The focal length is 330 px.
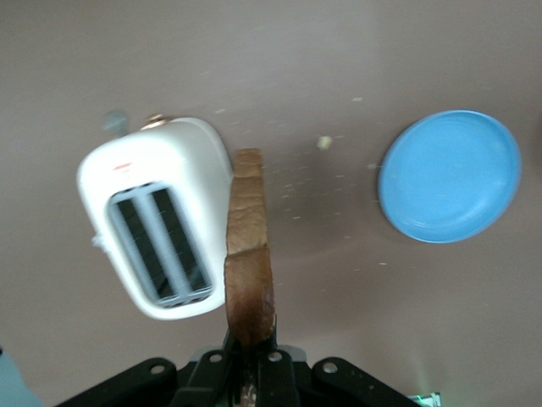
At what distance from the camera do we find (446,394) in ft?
2.09

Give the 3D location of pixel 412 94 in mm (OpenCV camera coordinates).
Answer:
(195, -158, 460)

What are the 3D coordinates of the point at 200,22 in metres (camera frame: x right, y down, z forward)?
(-0.098, -0.246, 0.435)

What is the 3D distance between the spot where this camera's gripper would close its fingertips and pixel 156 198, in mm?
235

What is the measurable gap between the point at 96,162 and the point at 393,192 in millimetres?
398

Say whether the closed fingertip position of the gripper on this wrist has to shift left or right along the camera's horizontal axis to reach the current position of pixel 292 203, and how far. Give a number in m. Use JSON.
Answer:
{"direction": "right", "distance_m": 0.040}

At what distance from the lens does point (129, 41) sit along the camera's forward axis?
0.44 meters

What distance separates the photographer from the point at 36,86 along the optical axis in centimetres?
46.3

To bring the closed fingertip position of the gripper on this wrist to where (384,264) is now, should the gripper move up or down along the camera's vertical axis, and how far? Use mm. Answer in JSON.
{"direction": "down", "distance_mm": 33}

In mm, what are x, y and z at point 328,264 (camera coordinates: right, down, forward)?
(91, 95, 548)

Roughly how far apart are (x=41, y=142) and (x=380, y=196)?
0.51m

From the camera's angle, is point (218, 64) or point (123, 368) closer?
point (218, 64)

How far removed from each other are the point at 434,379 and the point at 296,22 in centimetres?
66.7

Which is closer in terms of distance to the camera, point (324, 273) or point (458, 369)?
point (324, 273)

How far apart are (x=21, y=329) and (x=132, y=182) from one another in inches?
19.09

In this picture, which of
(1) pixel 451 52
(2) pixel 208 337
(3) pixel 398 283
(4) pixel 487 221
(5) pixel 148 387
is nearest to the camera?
(5) pixel 148 387

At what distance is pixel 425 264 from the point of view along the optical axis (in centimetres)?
54.6

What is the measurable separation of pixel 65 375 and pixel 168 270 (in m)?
0.46

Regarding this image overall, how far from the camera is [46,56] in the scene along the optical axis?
17.73 inches

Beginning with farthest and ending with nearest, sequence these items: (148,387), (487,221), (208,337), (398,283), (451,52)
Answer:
(208,337)
(398,283)
(487,221)
(451,52)
(148,387)

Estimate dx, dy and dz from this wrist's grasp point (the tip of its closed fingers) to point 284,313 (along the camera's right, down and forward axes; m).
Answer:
(0.029, 0.126, 0.416)

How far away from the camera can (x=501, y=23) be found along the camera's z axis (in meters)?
0.43

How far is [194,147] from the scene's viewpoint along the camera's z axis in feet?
1.22

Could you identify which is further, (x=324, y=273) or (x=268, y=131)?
(x=324, y=273)

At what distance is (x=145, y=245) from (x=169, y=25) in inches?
11.54

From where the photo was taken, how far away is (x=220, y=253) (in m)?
0.37

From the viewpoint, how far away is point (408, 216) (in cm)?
51.1
